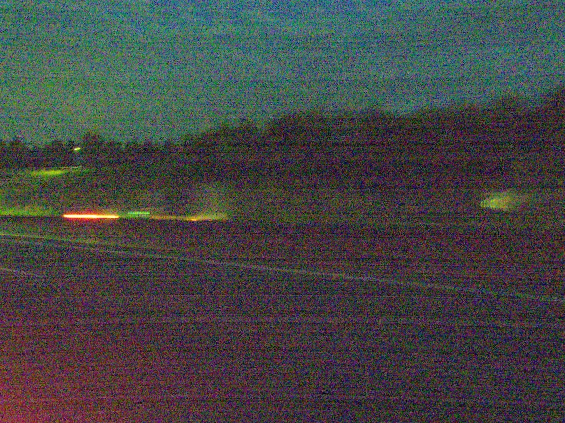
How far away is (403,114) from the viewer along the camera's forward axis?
42206mm

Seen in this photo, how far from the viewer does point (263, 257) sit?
12.1m

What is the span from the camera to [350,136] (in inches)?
1714

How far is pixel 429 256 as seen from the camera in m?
9.65

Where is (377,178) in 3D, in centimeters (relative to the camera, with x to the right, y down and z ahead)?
(768, -260, 3941)

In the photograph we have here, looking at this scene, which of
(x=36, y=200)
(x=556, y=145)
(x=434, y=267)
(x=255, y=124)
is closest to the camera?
(x=434, y=267)

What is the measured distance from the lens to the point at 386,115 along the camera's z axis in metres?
47.9

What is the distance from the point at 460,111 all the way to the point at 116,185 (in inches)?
1767

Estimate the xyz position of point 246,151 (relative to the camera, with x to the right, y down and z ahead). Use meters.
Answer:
(-3.94, -6.29, 51.50)

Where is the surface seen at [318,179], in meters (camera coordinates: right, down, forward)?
(3.23, -2.83, 43.79)

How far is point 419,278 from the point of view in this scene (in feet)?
29.7

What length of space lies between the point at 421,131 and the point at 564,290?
101 feet

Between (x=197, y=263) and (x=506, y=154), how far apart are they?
1137 inches

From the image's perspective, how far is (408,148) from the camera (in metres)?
37.7

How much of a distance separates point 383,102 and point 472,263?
41.3 metres

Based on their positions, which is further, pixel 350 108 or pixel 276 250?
pixel 350 108

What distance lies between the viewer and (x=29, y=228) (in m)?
20.5

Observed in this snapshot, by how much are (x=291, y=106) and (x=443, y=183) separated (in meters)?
24.0

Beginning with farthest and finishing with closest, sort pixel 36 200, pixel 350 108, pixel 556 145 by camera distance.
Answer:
pixel 36 200 → pixel 350 108 → pixel 556 145

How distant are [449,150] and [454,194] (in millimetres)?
3403

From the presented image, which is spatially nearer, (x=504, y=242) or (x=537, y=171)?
(x=504, y=242)

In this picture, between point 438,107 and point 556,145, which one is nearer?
point 556,145

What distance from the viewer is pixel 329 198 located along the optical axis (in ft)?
131
